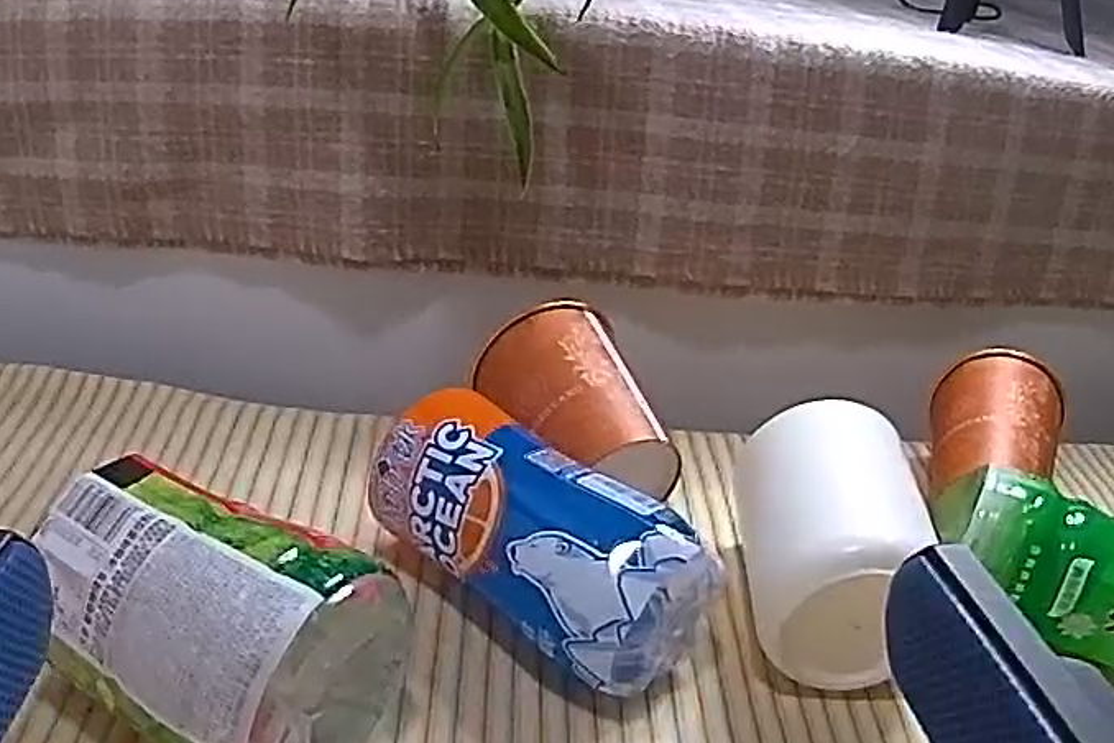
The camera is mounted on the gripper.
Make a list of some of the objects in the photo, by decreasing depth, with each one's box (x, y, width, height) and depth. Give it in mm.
1. orange paper cup: [472, 301, 208, 199]; 417 mm
2. orange paper cup: [928, 348, 138, 148]; 408 mm
3. white plastic bottle: [736, 399, 201, 291]; 329 mm
4. blue Arctic Ocean can: [368, 388, 355, 309]; 302 mm

